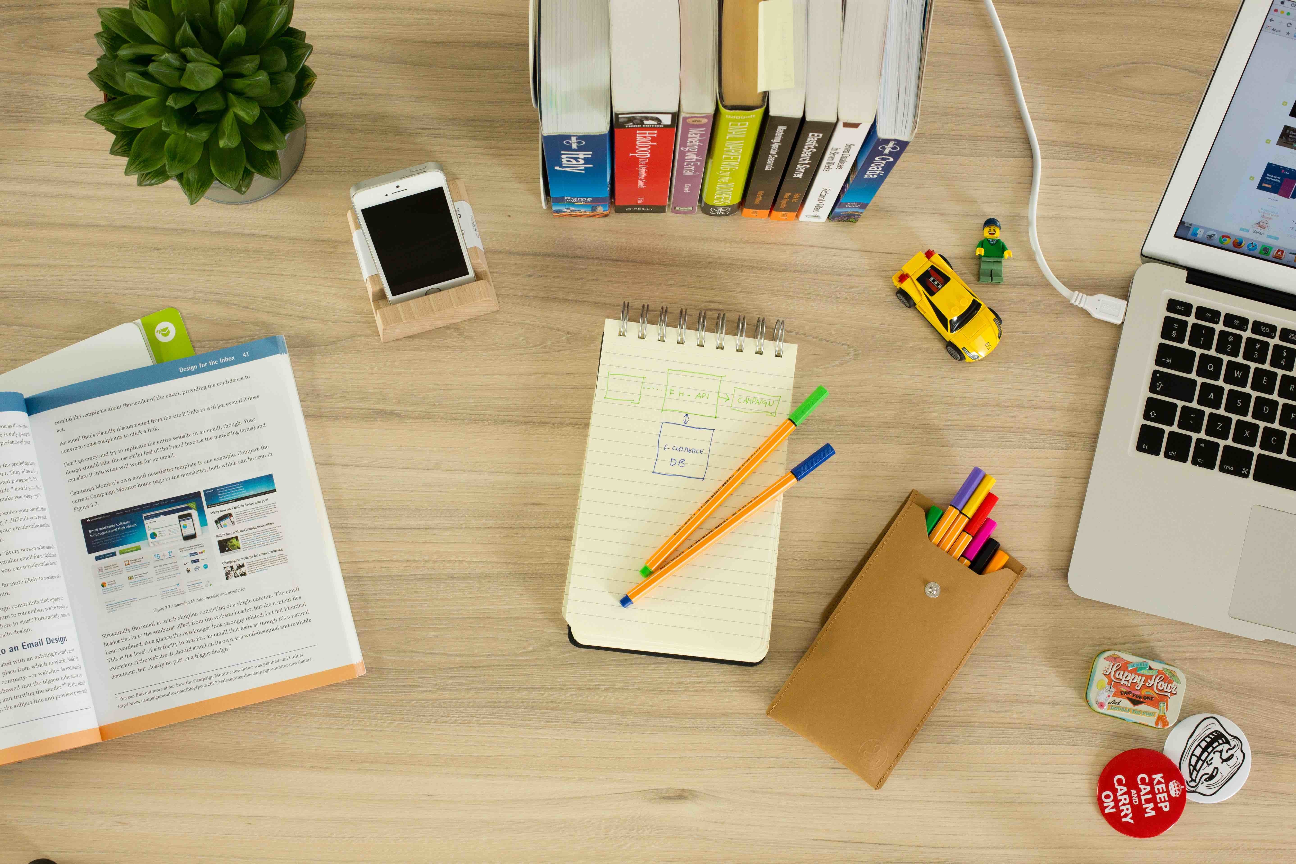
[request] Along whichever side is longest, how long is the colorful felt tip marker seen at <732, 522>? [inches] Digits only.
[reply] 6.5
[request] Can you estimate how wide the brown leather pencil case seen at <890, 646> actually is? [inches] Digits only.
[reply] 3.4
[request] Does the book page with text seen at <194, 536> surpass 4 in in width? Answer yes or no.
[reply] Yes.
